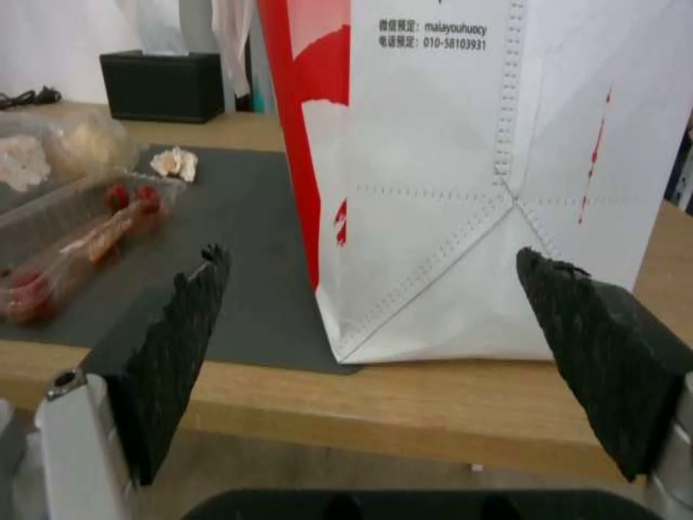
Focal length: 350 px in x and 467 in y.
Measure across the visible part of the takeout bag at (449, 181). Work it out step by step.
True size: about 23.5 cm
Opposite edges: (292, 181), (665, 181)
Size in pixels = 665 - 292 = 373 px
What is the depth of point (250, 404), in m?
0.226
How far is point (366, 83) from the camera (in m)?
0.192
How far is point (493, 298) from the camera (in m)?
0.225
